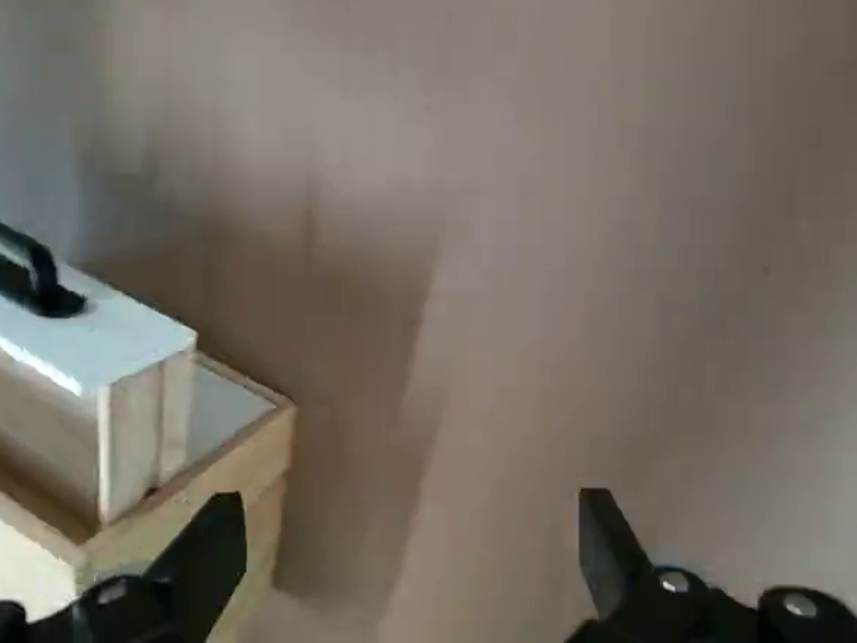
How far forward along the gripper's pointing direction does the dark handle at pixel (x=30, y=284) sit relative to the gripper's fingertips? Round it.
20 centimeters
Could you tell me how far to the left or right the dark handle at pixel (x=30, y=284) is from the fingers? Round it.
26 centimeters to the left
Given the wrist camera frame, should the end effector be moved up or down to point directly at the dark handle at pixel (x=30, y=284)?
up
